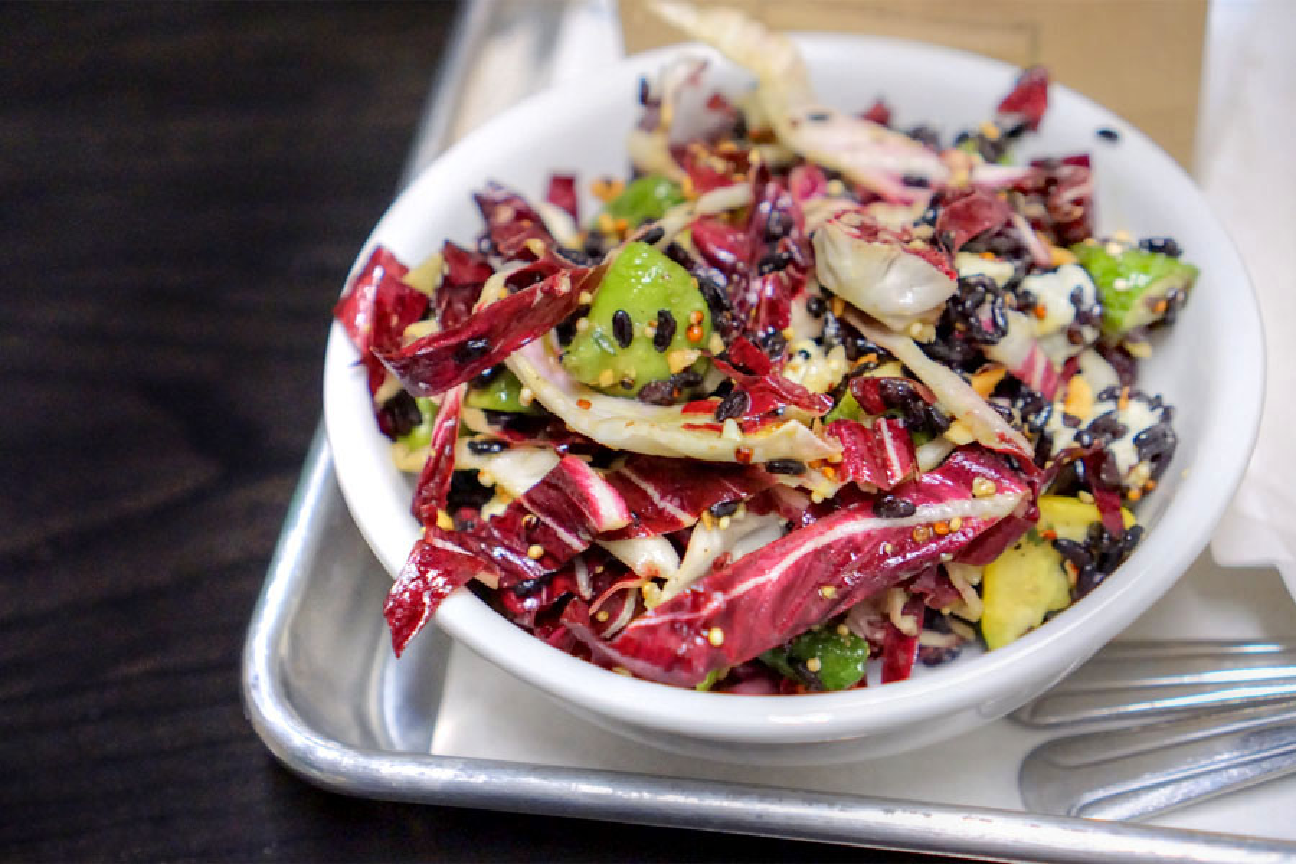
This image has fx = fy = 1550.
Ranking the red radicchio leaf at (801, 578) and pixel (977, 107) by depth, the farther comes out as pixel (977, 107).
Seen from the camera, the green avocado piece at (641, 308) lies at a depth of 279 mm.
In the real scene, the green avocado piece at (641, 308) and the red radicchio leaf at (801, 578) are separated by 56 mm, point to point.
